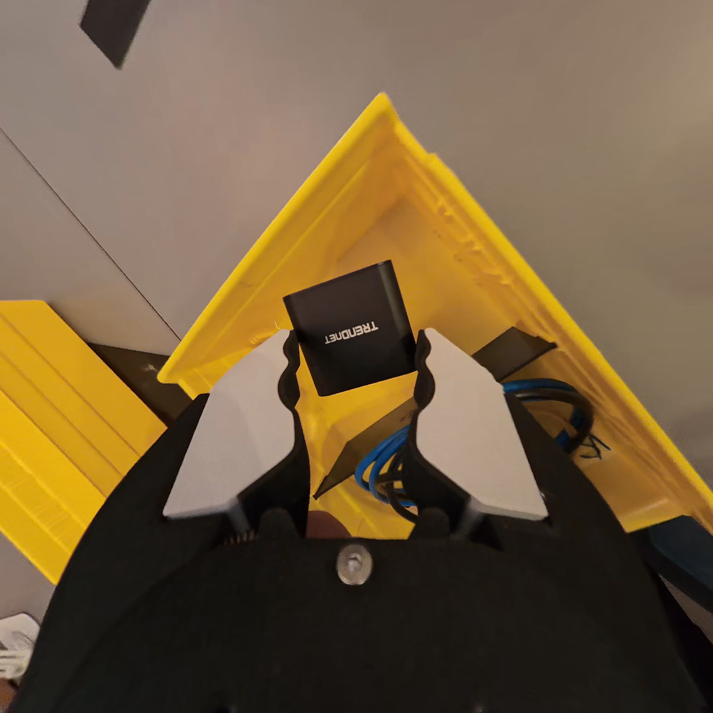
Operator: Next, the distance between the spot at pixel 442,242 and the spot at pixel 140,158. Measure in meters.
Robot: 0.287 meters
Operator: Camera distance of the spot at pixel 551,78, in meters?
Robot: 0.188 meters
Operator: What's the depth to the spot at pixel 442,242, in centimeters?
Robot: 22.8 centimeters
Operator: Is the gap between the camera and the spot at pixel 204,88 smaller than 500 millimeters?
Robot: Yes
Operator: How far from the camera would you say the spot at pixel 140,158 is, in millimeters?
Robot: 277 millimeters
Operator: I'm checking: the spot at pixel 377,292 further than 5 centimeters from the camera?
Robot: Yes
